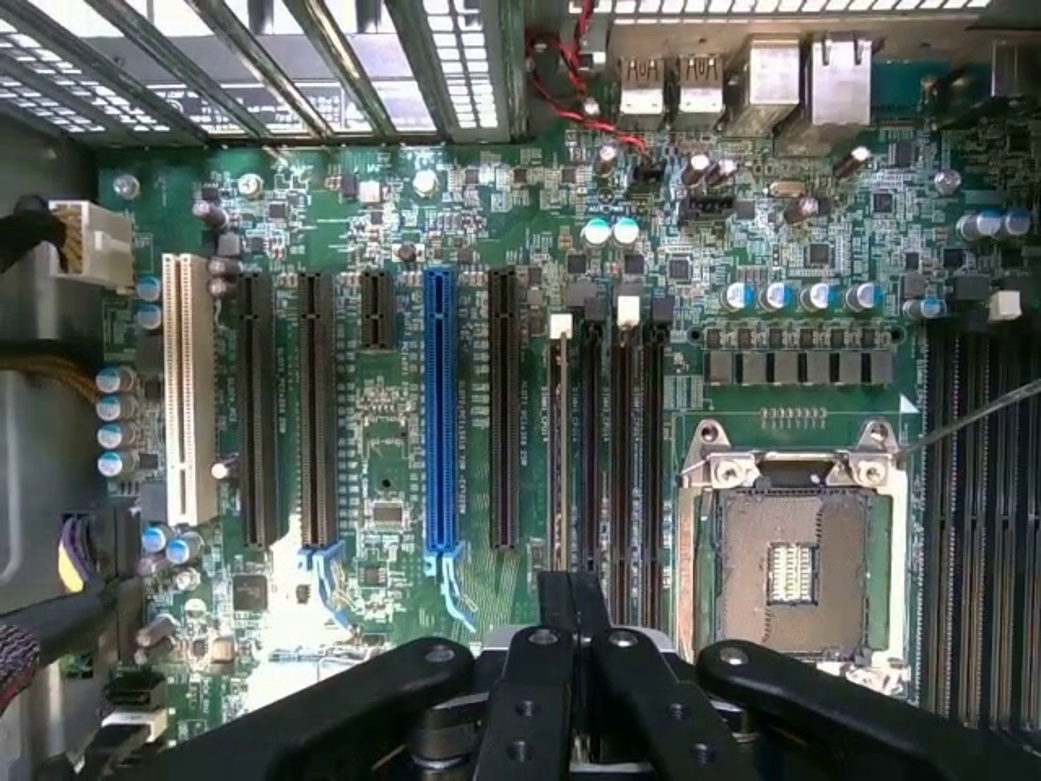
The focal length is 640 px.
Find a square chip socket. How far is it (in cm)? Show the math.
Location: (797, 570)
Edges: (692, 545), (907, 547)
Size in pixels = √((907 − 692)² + (547 − 545)²) = 215 px
Actual size ≈ 7.2 cm
Depth = focal length × actual size / size in pixels = 640 × 7.2 / 215 = 21.4 cm
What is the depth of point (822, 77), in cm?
17.7
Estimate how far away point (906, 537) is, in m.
0.211
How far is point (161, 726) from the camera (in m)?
0.216
